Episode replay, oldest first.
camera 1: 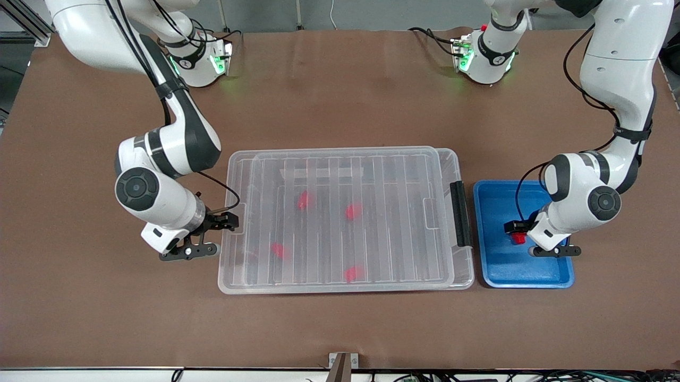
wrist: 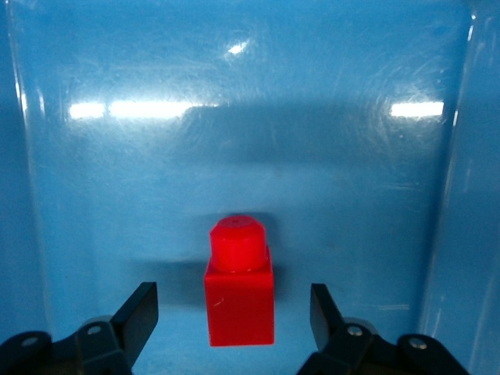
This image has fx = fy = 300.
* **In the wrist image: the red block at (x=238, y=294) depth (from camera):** 13.6cm
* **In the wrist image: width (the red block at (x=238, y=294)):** 3.1cm
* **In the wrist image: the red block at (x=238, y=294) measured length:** 6.1cm
